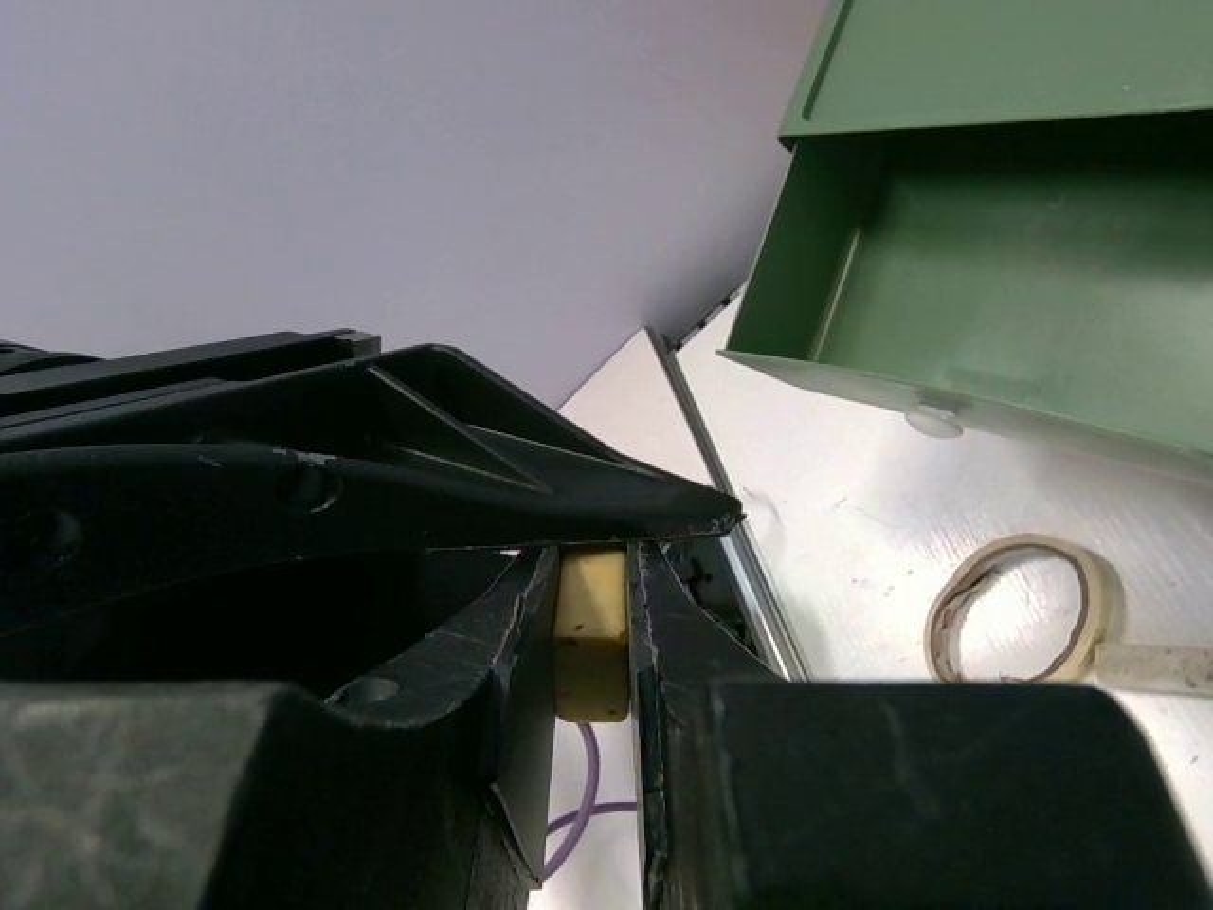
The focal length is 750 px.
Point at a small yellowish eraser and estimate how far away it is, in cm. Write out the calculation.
Position in the image: (592, 601)
Endpoints: (591, 550), (591, 721)
Size in pixels = 721 − 550 = 171 px
Real size ≈ 2.8 cm
Distance from the camera = focal length × real size / size in pixels = 750 × 2.8 / 171 = 12.3 cm
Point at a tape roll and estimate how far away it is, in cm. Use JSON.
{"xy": [982, 567], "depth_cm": 42.1}
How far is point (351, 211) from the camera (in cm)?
51.5
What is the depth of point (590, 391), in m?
0.72
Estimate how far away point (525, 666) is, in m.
0.09
